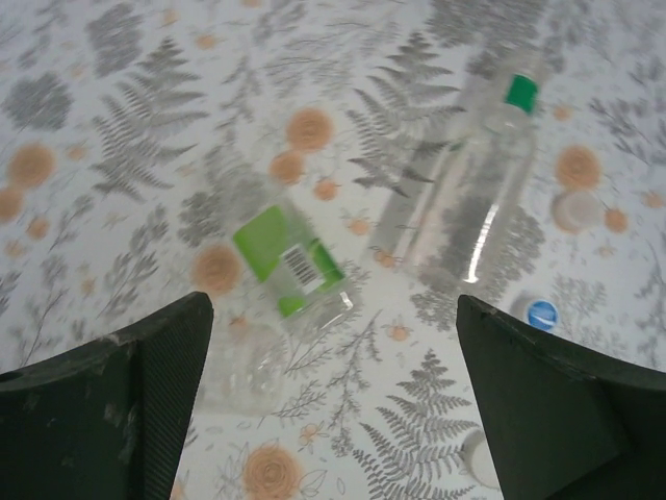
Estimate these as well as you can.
Operator: Would a photo of the bottle @ (470, 207) taken from the same distance as one of the green label @ (521, 96) show it larger? Answer in JSON.
Robot: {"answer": "yes"}
Operator: Which side edge of the image, right or left, would the green label @ (521, 96) reach if pushed sideways along the longest route out? Answer in JSON.
Robot: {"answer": "left"}
Operator: If you slide a card upward over the picture from the bottom, which of the green label @ (521, 96) or the bottle @ (470, 207) disappears sooner? Answer in JSON.
Robot: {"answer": "the bottle"}
Operator: Held at the same distance in front of a wrist camera, which would block more of the view, the bottle @ (470, 207) or the green label @ (521, 96)? Answer in JSON.
Robot: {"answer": "the bottle"}
Operator: Would the green label @ (521, 96) survive a crop that discards the right half of the image? Answer in JSON.
Robot: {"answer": "no"}
